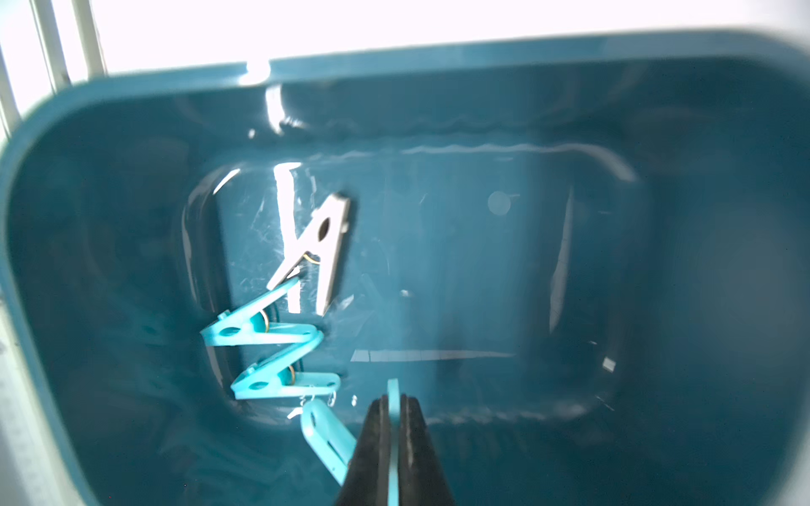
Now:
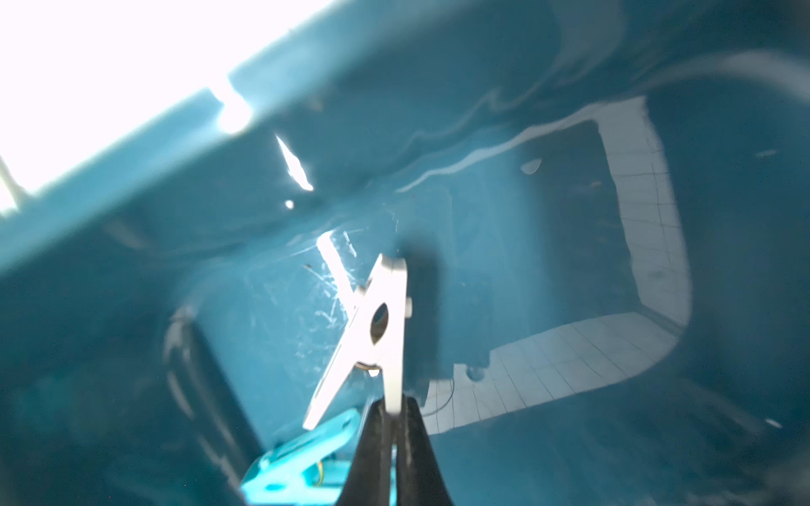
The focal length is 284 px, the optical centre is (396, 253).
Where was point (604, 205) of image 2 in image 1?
[509, 204]
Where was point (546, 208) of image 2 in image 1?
[476, 193]
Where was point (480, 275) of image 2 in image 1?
[424, 222]
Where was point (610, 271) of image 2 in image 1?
[502, 247]
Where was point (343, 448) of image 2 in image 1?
[294, 313]
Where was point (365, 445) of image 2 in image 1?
on the gripper
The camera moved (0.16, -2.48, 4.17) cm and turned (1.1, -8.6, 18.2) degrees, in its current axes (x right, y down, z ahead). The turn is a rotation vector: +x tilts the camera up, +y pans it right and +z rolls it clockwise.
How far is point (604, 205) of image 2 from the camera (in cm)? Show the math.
Same point in image 1: (509, 204)
Lens distortion: small
Without the rotation = (509, 204) rotated by (-1.1, 8.6, -18.2) degrees = (538, 164)
Parallax in x = 538 - 604 = -66 px
Pixels from centre = 538 - 396 = 142 px
Depth = (focal length * move right - pixels from centre * move ahead) / parallax = (284 * 0.16 - 142 * 4.17) / (-66) = (45.44 - 592.14) / (-66) = -546.7 / (-66) = 8.3 cm
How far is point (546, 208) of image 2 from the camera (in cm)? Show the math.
Same point in image 1: (476, 193)
Lens distortion: small
Without the rotation = (476, 193) rotated by (-1.1, 8.6, -18.2) degrees = (500, 166)
Parallax in x = 500 - 546 = -46 px
Pixels from centre = 500 - 396 = 104 px
Depth = (focal length * move right - pixels from centre * move ahead) / parallax = (284 * 0.16 - 104 * 4.17) / (-46) = (45.44 - 433.68) / (-46) = -388.24 / (-46) = 8.4 cm
